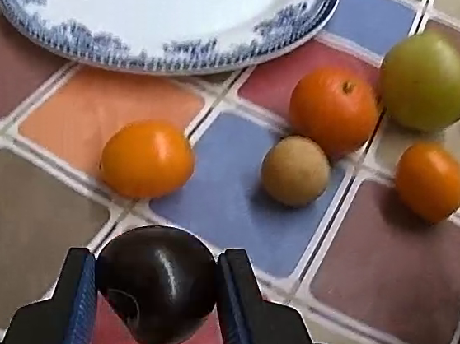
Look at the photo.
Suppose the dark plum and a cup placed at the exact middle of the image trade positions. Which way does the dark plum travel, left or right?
Right.
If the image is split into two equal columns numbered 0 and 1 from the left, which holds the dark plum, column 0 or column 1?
Column 0.
